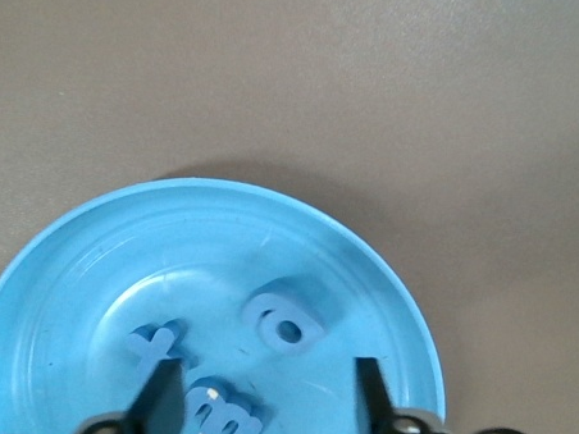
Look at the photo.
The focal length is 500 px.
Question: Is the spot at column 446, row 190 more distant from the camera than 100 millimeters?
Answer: Yes.

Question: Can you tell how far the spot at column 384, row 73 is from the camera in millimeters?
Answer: 205 millimeters.

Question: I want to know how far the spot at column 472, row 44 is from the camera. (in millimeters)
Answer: 201 millimeters.

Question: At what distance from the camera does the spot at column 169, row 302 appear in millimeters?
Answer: 219 millimeters.

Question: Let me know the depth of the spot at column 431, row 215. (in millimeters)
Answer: 215 millimeters.

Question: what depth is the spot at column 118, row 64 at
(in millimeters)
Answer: 210 millimeters.

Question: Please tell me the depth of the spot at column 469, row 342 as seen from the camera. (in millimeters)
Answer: 224 millimeters.

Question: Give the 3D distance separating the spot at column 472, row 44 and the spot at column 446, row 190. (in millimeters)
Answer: 62 millimeters.

